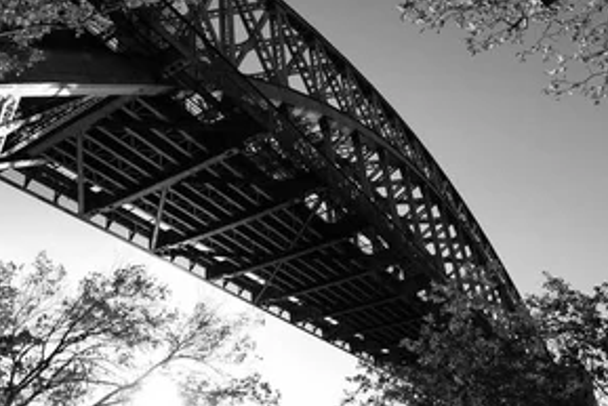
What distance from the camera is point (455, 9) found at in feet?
26.9

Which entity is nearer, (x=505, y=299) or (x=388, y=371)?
(x=388, y=371)

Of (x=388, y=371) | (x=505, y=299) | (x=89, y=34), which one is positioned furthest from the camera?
(x=505, y=299)

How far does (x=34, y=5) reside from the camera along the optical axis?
8698 mm

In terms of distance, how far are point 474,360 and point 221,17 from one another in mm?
13498

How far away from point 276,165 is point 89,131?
5853mm

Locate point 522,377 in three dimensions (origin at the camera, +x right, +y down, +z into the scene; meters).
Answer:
(6.49, 5.27, 19.08)

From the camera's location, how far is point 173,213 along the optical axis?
885 inches

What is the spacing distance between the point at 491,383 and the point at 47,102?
15.6 m

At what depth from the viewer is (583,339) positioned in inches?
681

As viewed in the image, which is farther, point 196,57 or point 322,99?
point 322,99

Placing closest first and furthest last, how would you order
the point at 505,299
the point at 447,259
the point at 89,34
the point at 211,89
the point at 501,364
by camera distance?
1. the point at 89,34
2. the point at 211,89
3. the point at 501,364
4. the point at 447,259
5. the point at 505,299

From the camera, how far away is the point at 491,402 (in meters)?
19.2

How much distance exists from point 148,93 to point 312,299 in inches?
659

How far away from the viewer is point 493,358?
19913mm

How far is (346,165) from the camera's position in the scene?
76.6ft

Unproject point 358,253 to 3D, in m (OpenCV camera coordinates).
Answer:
(2.00, 1.95, 23.66)

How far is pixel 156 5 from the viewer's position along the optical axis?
1414cm

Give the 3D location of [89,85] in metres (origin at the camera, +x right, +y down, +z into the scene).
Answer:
(-4.70, -2.57, 12.47)

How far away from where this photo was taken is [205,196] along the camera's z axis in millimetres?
20115

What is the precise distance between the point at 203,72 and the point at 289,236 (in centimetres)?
960

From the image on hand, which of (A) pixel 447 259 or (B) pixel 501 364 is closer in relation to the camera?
(B) pixel 501 364

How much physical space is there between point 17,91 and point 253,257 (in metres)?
15.5
